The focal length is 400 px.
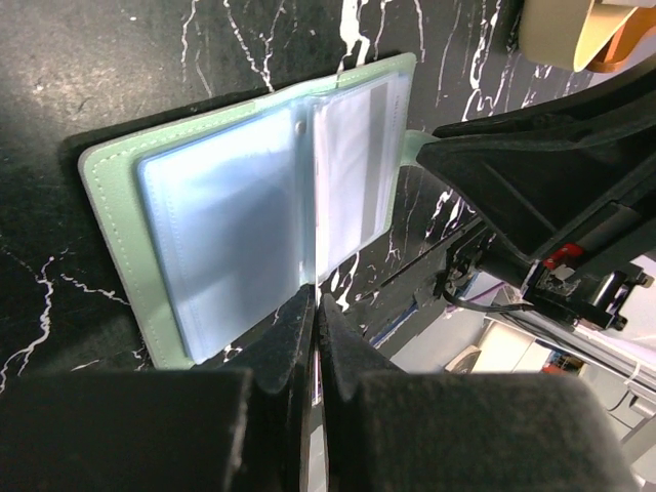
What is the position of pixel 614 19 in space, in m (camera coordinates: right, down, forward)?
(0.231, -0.180, 0.313)

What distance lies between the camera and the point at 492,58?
270 millimetres

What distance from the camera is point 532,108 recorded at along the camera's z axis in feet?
0.630

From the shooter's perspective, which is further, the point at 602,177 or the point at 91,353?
the point at 602,177

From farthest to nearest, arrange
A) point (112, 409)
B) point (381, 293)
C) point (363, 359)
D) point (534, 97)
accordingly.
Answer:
point (534, 97) > point (381, 293) > point (363, 359) > point (112, 409)

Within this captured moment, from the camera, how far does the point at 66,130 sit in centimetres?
10.0

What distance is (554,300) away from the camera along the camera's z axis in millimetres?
395

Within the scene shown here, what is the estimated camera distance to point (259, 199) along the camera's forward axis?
15.3 centimetres

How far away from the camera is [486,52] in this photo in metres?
0.258

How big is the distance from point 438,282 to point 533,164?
253 mm

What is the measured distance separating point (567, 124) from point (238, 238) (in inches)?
5.62

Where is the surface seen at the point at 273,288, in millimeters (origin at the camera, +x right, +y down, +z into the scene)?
(-22, 18, 185)

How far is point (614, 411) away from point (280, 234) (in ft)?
2.809

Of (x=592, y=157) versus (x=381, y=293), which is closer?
(x=592, y=157)

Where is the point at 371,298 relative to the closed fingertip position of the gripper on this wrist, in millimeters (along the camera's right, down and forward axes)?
(40, 19, 155)

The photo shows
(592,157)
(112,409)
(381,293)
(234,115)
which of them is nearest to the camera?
(112,409)

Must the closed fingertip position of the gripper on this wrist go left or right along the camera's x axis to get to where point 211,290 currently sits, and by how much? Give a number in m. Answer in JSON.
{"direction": "left", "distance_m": 0.040}

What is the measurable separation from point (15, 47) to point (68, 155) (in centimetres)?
2.6

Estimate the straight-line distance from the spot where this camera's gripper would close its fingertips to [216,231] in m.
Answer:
0.044

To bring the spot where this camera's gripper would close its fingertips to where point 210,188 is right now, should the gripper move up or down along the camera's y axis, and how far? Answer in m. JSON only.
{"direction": "up", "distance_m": 0.039}

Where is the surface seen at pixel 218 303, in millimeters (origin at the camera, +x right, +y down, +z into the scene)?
(-41, 22, 161)

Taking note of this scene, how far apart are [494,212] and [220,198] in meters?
0.139

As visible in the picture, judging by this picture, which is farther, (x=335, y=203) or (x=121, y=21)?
(x=335, y=203)

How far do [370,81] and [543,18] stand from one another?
0.164 metres

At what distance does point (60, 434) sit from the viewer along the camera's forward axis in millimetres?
31

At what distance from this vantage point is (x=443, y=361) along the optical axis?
66.0 cm

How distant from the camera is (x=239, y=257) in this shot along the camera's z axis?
0.159 metres
